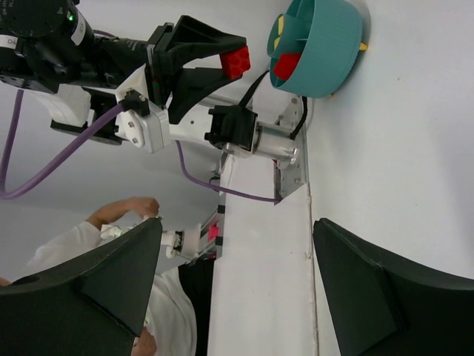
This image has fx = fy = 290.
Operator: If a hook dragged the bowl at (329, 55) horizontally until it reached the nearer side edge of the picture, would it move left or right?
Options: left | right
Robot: right
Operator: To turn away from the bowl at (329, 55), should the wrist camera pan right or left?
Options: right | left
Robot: left
